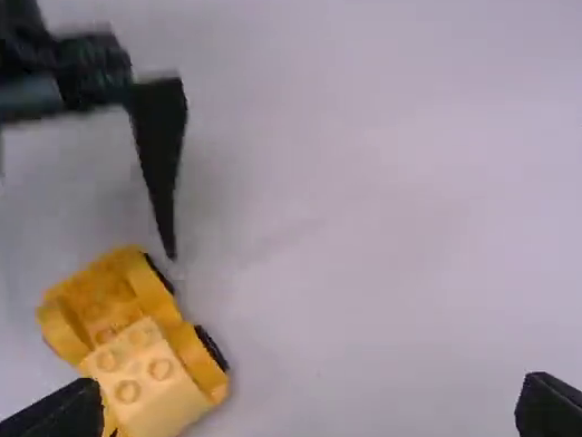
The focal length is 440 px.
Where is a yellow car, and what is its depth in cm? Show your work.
Pixel: (112, 319)
Endpoints: (79, 272), (183, 427)
Size in the image = √((183 - 79)² + (427 - 272)²) = 187 px
Real size ≈ 9.3 cm
Depth = focal length × real size / size in the image = 440 × 9.3 / 187 = 21.9 cm
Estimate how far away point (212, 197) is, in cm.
26.2
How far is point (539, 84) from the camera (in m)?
0.304
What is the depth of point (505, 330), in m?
0.237
